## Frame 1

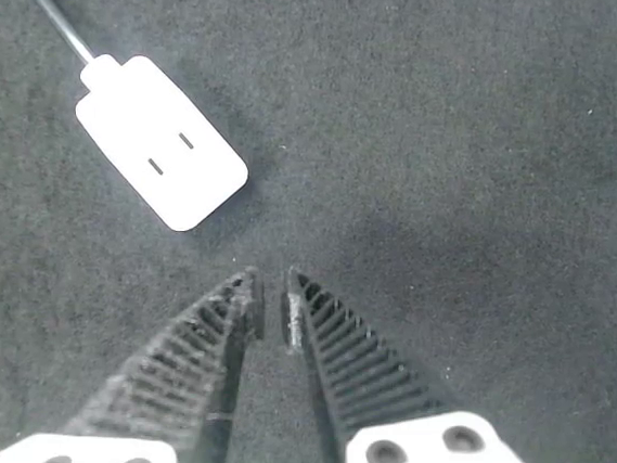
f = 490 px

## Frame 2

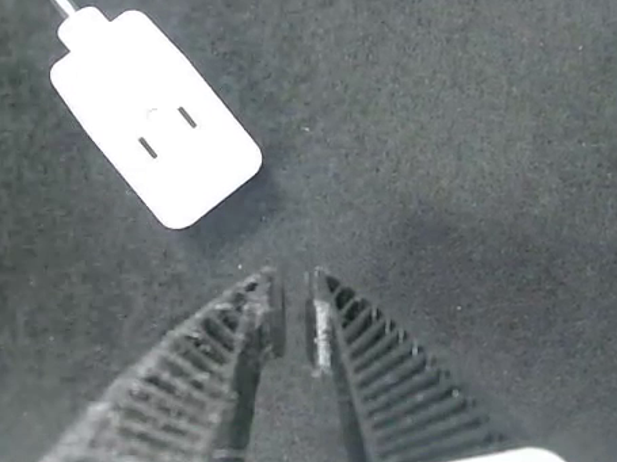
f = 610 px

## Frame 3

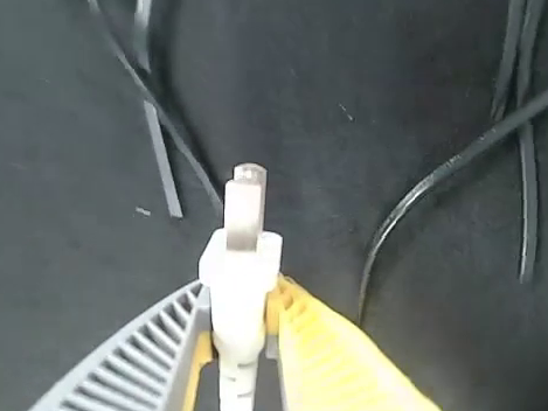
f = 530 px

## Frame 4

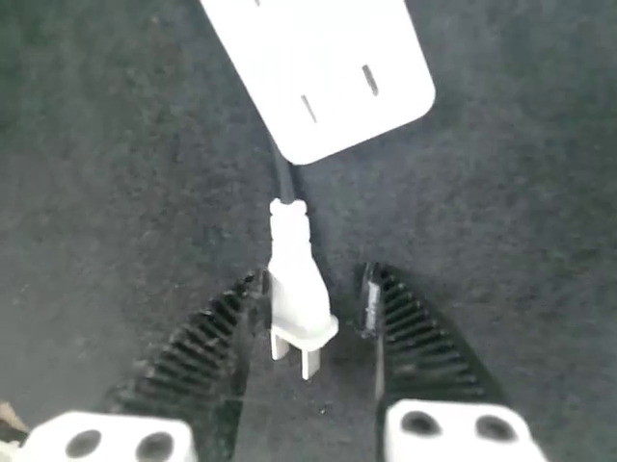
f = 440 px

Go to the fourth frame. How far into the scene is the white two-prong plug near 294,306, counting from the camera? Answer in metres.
0.122 m
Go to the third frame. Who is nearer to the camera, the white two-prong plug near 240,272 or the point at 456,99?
the white two-prong plug near 240,272
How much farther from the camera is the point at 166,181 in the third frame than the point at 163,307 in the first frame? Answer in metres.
0.052 m
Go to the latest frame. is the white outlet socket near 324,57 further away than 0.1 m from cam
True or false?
false
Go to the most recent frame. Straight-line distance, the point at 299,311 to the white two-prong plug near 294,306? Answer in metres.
0.002 m
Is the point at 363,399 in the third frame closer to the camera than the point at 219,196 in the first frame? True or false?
true
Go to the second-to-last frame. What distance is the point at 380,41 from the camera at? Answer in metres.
0.196 m
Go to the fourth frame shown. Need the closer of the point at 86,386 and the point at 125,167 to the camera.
the point at 125,167
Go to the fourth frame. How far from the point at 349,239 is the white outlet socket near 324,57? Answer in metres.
0.054 m
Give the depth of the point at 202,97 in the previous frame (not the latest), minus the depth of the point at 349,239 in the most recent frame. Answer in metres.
0.094 m
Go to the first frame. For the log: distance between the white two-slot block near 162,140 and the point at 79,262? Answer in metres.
0.053 m
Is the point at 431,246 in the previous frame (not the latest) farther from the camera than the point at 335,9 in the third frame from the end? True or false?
true
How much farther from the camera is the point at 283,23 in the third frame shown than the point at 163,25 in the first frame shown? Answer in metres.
0.036 m
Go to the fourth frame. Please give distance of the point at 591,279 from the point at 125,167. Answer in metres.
0.126 m
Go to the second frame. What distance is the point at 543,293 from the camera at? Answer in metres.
0.183 m
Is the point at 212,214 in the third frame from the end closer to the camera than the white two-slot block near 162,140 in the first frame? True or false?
false
